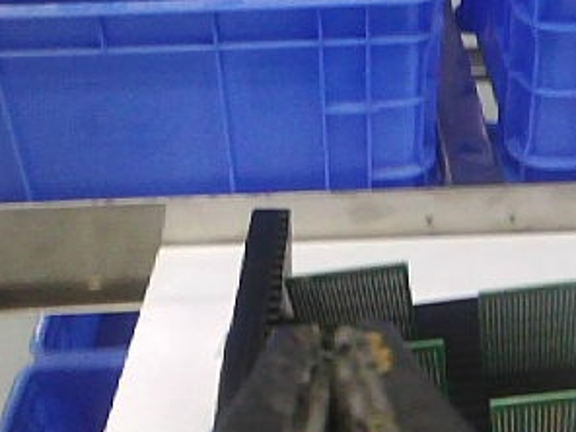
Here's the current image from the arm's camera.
farther one between the point at column 464, row 57 and the point at column 148, row 143: The point at column 464, row 57.
sensor-to-point at column 226, row 195 distance: 0.649 m.
the point at column 382, row 100 depth value: 0.608 m.
the point at column 148, row 143 to the point at column 0, row 117 dist: 0.094 m.
